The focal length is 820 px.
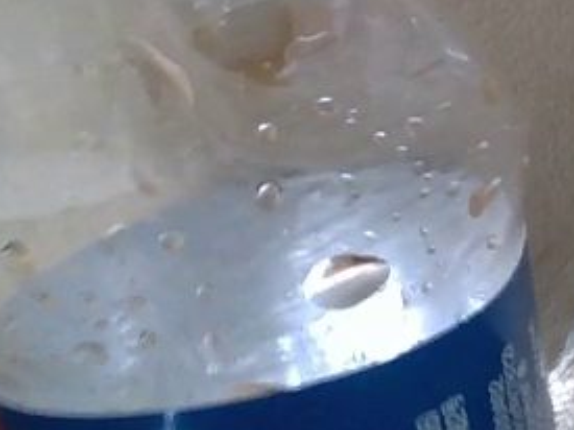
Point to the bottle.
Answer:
(245, 239)

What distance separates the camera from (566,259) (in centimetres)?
10.9

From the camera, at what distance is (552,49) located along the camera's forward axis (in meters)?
0.100

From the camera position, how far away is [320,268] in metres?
0.067

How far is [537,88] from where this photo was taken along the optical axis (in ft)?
0.336
